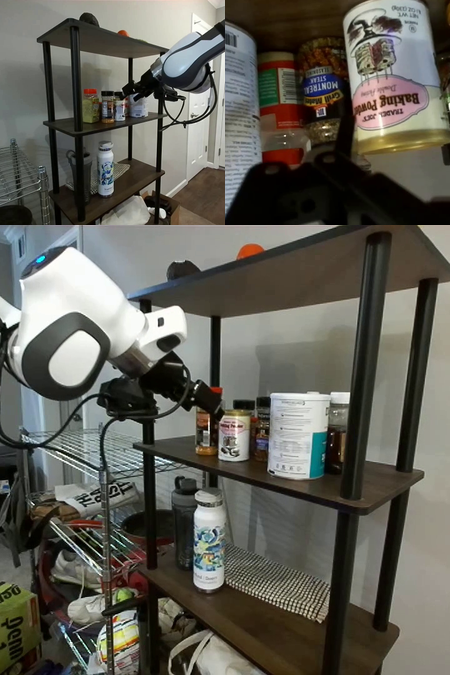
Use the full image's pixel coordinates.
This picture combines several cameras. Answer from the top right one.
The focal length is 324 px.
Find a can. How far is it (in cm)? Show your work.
Pixel: (397, 71)
Endpoints: (349, 81), (436, 68)
Size in pixels = √((436 − 349)² + (81 − 68)²) = 88 px
True size ≈ 6.1 cm
Depth = focal length × true size / size in pixels = 324 × 6.1 / 88 = 22.5 cm
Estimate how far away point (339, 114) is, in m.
0.252
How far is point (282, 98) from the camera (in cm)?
26.9
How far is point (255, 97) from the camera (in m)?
0.236
